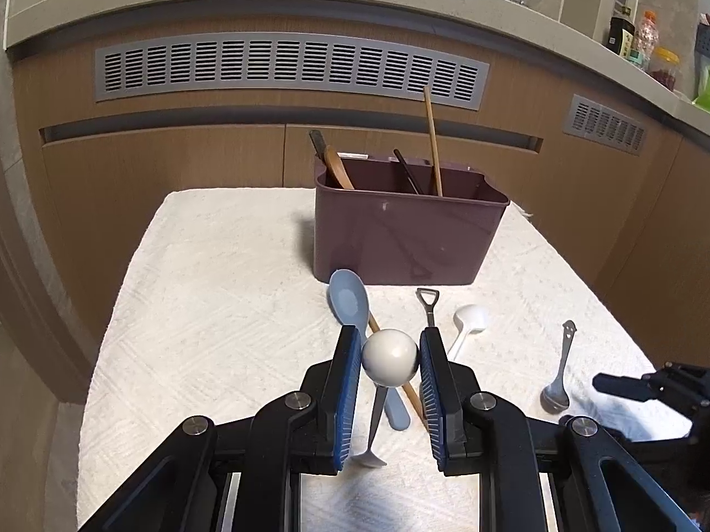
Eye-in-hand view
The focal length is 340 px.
Width-wise, the maroon utensil bin comes in at 17.8 centimeters.
Along the camera's viewing axis, the blue spoon is 30.2 centimeters out.
